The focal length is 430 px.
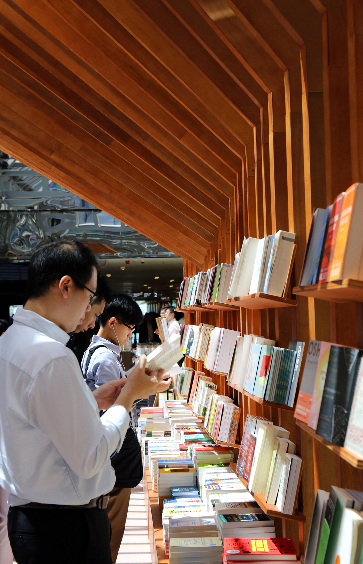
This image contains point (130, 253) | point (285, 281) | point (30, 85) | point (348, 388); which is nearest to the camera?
point (348, 388)

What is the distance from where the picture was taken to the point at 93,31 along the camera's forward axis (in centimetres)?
304

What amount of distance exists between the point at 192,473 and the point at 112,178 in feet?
11.1

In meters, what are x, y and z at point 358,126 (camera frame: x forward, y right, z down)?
(1.61, 0.66, -0.58)

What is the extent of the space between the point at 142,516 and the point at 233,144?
3785mm

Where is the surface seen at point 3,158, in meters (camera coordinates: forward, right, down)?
(11.15, -4.60, -3.18)

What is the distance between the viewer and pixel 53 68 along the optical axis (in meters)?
3.96

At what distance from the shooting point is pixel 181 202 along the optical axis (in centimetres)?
479

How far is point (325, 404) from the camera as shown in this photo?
1403 millimetres

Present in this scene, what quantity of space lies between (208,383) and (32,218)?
327 inches

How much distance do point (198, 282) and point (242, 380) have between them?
2.06 meters

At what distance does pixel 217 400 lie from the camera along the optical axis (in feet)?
11.8

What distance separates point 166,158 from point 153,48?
1.48m

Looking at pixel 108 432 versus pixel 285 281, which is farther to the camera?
pixel 285 281

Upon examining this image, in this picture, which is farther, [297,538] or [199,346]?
[199,346]

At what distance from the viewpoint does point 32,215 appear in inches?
437

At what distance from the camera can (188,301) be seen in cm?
517

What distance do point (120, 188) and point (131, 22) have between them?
281 cm

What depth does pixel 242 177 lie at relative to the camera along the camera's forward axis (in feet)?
11.0

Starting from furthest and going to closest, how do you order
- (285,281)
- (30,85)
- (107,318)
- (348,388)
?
(30,85)
(107,318)
(285,281)
(348,388)

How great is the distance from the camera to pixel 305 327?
7.00 ft

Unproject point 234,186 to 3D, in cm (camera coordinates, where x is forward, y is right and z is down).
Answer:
(351, 43, -78)

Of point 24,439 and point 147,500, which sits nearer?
point 24,439
